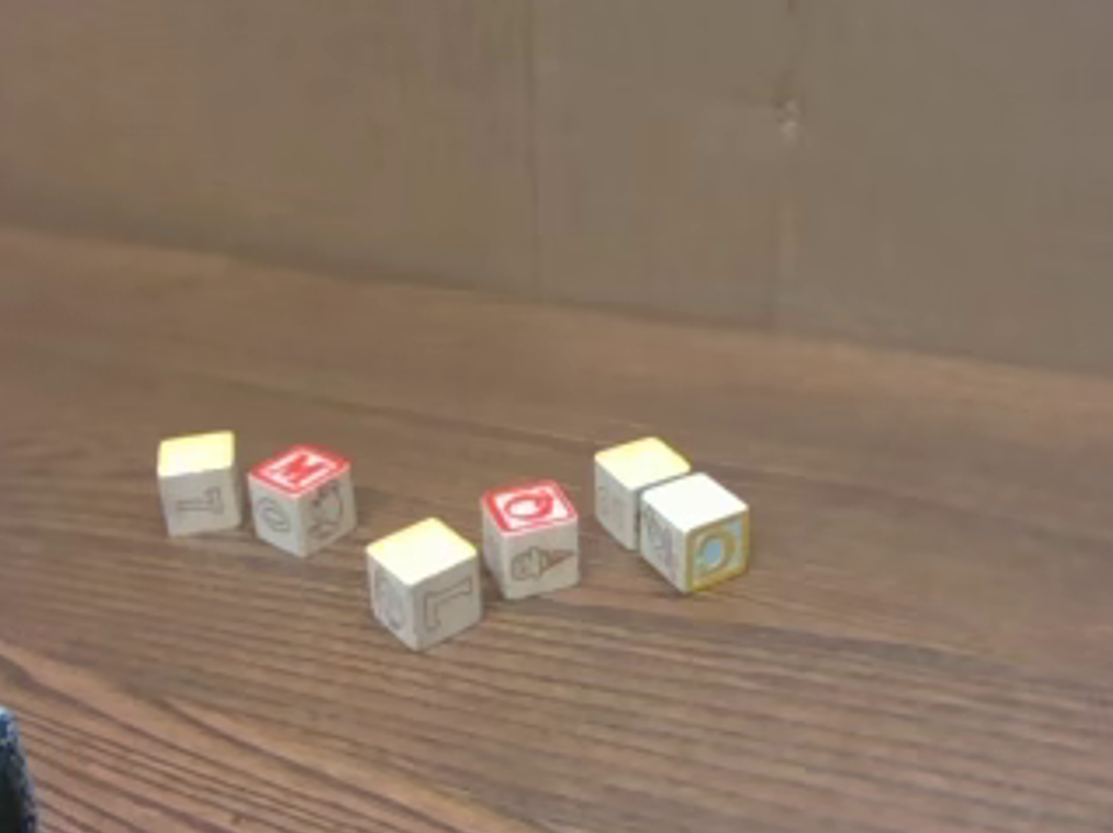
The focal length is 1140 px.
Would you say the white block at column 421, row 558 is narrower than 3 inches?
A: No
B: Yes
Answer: B: Yes
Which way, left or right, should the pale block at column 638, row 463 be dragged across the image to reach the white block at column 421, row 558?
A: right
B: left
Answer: B: left
